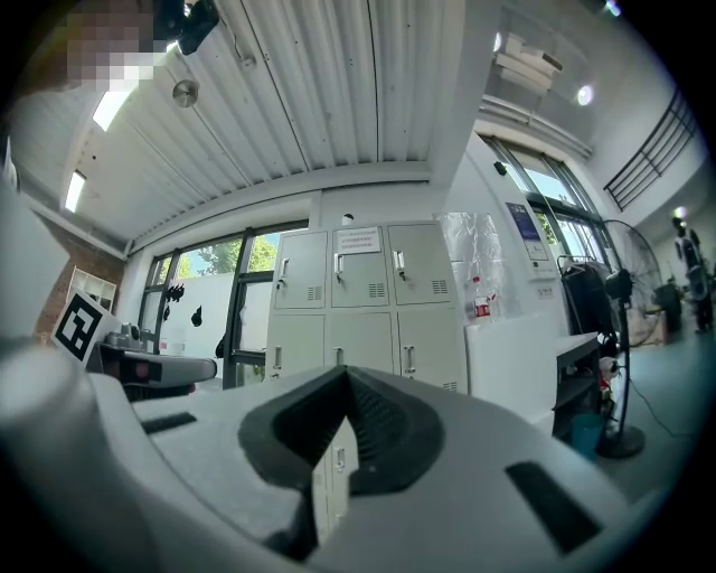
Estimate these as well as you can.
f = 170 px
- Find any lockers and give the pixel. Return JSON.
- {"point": [364, 308]}
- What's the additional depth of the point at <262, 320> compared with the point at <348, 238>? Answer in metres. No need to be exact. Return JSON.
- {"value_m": 0.7}
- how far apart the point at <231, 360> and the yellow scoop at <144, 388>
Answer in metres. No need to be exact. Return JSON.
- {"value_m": null}
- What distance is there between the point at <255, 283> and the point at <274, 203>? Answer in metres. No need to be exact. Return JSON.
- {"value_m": 0.9}
